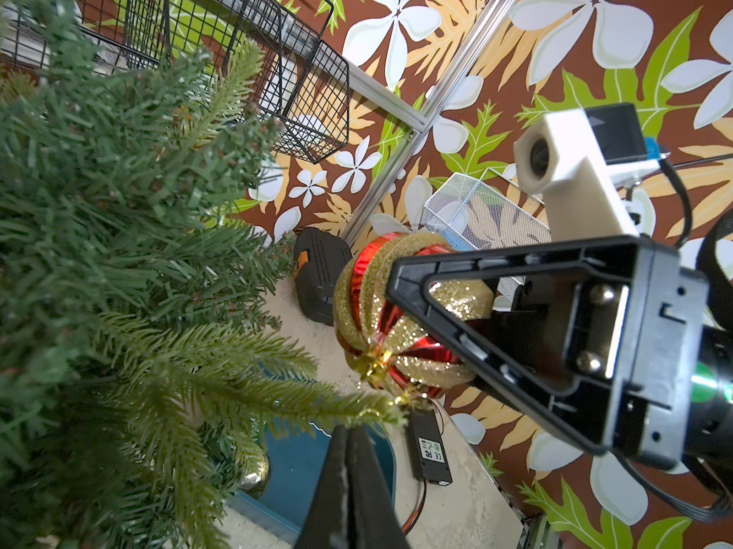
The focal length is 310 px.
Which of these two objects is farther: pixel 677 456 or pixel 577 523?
pixel 577 523

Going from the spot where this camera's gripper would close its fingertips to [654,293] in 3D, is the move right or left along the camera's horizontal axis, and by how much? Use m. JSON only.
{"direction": "right", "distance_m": 0.095}

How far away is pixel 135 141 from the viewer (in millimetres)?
114

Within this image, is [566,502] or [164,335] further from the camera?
[566,502]

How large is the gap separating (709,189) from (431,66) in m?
0.502

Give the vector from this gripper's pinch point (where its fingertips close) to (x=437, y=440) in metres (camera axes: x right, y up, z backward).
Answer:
(0.132, -0.234, -0.474)

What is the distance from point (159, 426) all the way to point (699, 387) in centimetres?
21.2

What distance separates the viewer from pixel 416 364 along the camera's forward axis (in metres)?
0.123

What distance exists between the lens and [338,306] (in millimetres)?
140

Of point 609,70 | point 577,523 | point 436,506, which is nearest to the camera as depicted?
point 436,506

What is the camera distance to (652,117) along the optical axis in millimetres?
518

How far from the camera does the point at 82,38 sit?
0.311 feet

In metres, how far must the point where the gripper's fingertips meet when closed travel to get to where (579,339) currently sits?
0.084

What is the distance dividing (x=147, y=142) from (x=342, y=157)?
23.77 inches

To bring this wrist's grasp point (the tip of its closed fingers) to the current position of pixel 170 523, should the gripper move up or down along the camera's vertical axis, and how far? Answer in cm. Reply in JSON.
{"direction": "down", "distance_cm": 7.1}

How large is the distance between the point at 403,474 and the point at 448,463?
122mm

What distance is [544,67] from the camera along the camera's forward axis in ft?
1.991

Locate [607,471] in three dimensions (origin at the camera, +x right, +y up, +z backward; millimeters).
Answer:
(422, -327, -571)

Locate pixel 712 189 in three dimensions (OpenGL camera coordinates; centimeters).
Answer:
(50.5, 11.7, -48.1)

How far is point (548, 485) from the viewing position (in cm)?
63.1

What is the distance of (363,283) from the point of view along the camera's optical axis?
0.131 meters

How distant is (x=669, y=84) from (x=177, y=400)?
2.437 feet

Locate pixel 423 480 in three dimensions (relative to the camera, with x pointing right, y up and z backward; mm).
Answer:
(91, -318, -517)

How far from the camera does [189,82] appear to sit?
13.9 cm

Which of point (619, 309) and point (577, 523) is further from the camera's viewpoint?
point (577, 523)

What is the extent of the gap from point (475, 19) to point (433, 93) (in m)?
0.144

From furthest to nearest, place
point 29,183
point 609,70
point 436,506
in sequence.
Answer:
1. point 609,70
2. point 436,506
3. point 29,183
